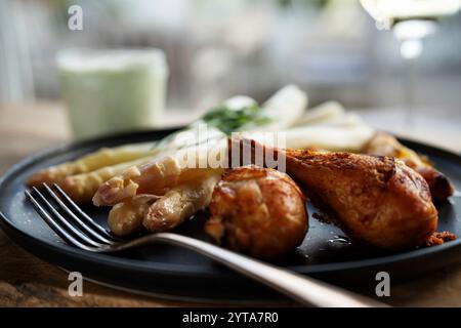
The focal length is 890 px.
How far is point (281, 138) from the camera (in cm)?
55.0
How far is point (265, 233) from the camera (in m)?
0.40
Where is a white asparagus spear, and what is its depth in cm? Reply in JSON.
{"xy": [323, 137], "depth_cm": 55.6}
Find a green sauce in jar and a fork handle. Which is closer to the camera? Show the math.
Green sauce in jar: pixel (113, 89), depth: about 67.2 cm
Fork handle: pixel (275, 276), depth: about 37.1 cm
Compare the depths: 37.1 < 67.2
Answer: fork handle
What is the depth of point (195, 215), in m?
0.47
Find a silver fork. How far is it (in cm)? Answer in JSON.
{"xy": [241, 263], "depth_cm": 37.7}
